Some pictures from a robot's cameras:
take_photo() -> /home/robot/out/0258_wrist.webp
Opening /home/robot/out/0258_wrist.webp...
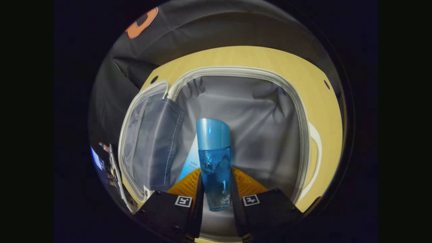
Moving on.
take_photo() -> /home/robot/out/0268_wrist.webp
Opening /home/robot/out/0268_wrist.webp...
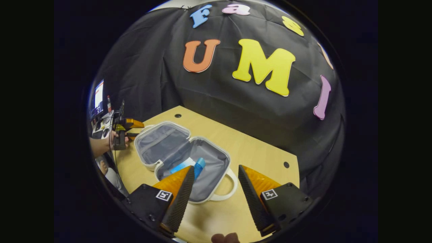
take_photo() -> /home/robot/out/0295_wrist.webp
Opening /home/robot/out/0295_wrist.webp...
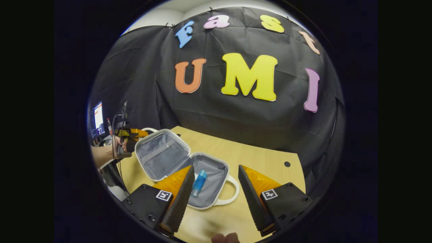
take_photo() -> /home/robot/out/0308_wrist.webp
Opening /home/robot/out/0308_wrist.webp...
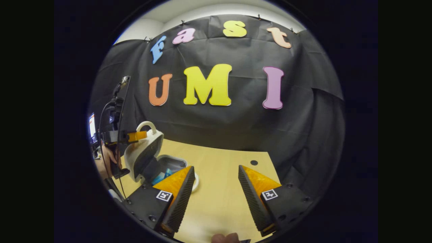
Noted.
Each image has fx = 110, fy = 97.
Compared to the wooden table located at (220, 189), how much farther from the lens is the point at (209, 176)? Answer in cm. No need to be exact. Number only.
10
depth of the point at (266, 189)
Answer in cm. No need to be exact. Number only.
9
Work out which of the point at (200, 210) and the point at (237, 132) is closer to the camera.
point at (200, 210)
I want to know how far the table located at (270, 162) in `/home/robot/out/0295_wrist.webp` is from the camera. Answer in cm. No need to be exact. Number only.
61
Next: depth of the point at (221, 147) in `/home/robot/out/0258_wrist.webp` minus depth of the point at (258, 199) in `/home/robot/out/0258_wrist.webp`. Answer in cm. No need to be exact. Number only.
5
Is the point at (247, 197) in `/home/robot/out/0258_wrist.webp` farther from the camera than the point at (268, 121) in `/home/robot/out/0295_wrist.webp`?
No
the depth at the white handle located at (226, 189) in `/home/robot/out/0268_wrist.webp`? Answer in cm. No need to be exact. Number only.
39
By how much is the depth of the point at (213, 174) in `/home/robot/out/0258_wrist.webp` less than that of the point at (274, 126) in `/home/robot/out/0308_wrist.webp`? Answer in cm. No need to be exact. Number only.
64
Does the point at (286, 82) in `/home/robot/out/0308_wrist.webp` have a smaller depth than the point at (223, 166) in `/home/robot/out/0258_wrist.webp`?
No
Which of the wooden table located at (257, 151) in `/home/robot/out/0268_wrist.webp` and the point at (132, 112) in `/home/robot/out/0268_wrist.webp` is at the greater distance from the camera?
point at (132, 112) in `/home/robot/out/0268_wrist.webp`
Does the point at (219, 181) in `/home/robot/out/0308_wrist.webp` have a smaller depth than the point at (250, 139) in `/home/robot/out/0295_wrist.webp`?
Yes
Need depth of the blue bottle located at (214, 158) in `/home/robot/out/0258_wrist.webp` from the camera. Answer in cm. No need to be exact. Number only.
11
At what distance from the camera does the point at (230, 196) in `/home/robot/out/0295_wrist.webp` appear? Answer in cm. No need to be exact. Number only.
40
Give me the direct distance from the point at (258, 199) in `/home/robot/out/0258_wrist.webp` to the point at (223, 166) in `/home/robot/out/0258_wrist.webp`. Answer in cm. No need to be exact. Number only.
6
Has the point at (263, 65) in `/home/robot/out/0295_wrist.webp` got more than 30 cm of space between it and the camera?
Yes
